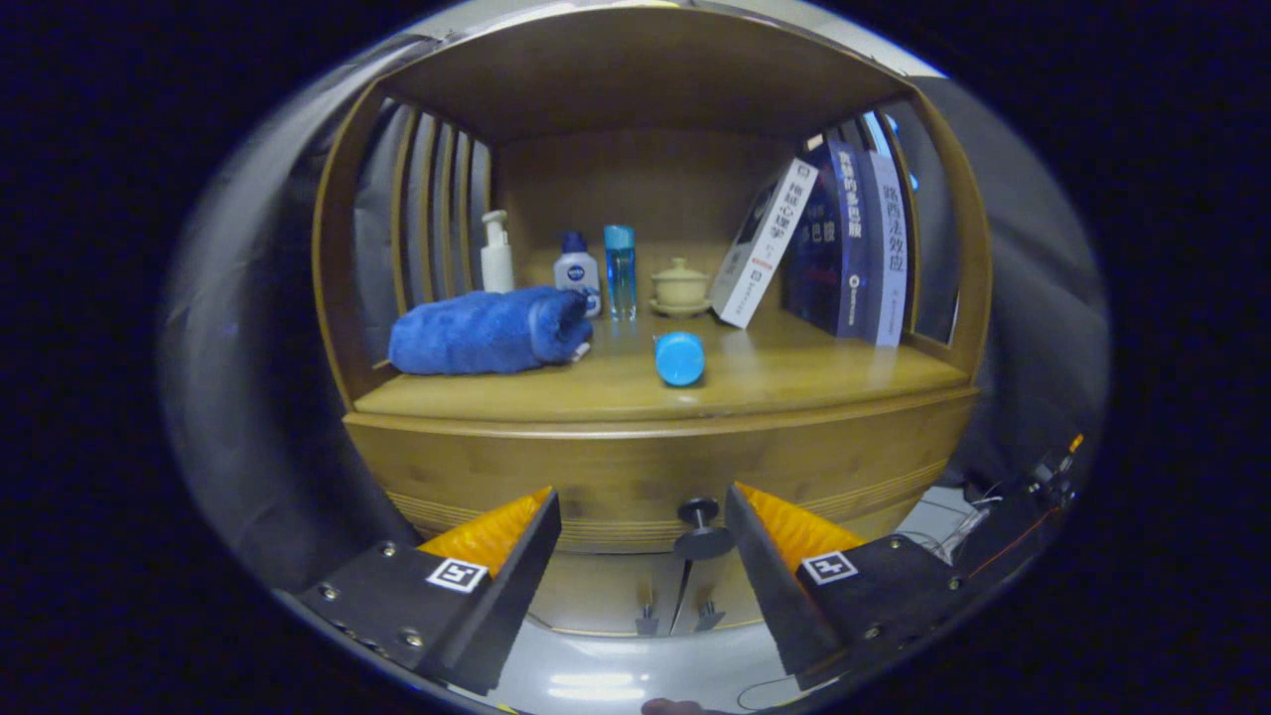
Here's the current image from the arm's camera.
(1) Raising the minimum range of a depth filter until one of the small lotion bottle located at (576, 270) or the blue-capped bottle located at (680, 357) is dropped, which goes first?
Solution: the blue-capped bottle
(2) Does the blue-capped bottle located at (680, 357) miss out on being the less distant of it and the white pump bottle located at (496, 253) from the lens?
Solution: no
